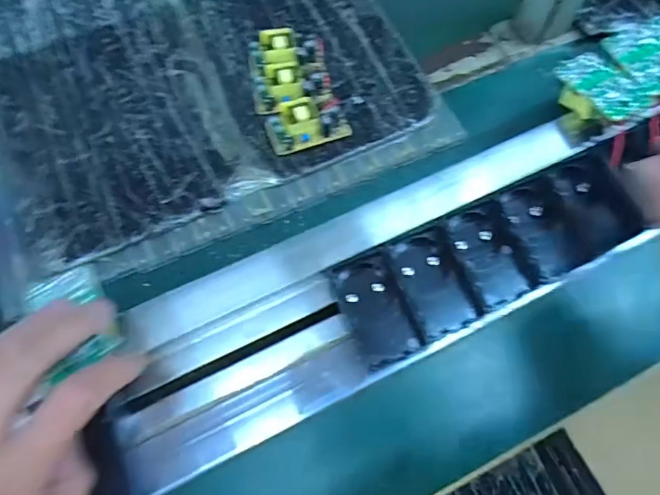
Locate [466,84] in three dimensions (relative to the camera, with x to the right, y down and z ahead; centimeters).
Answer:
(13.0, -15.4, 43.9)

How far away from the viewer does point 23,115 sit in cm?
40.6

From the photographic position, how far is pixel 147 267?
14.33 inches

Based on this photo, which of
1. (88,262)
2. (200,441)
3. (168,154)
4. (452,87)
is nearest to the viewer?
(200,441)

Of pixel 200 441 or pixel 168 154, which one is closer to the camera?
pixel 200 441

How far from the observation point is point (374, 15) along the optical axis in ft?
1.481

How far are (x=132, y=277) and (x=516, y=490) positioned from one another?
71.8cm

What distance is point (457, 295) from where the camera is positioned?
31.5 centimetres

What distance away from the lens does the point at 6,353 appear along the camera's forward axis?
21.9 centimetres

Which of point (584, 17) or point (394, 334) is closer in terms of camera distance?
point (394, 334)

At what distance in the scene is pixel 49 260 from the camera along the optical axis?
1.160 ft

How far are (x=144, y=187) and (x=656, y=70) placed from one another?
1.316 feet

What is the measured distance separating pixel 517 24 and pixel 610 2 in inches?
3.95

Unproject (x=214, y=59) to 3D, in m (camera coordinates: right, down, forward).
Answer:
(-0.105, -0.171, 0.430)

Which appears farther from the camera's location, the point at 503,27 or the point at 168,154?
the point at 503,27

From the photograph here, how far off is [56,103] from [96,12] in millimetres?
105

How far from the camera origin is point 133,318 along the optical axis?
29.9cm

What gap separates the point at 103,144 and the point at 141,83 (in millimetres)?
68

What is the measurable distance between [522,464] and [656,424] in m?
0.371

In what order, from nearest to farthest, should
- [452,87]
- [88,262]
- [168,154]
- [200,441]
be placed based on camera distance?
[200,441]
[88,262]
[168,154]
[452,87]

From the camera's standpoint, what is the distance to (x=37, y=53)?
1.423 feet

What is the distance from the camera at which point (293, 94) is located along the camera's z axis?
0.400 m

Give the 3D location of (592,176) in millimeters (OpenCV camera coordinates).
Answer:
(192, -52, 334)
